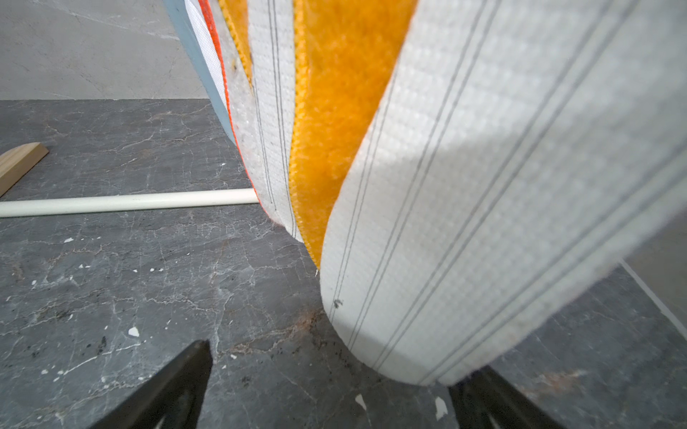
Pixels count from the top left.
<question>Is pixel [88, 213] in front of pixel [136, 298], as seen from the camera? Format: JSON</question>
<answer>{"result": false}</answer>
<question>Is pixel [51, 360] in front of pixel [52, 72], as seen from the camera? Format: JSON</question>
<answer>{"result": true}</answer>
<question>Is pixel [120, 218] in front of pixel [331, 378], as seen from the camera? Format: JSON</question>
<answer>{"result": false}</answer>
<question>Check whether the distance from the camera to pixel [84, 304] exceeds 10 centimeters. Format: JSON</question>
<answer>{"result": true}</answer>
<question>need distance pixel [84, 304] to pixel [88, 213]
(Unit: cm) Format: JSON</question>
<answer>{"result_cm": 10.3}</answer>
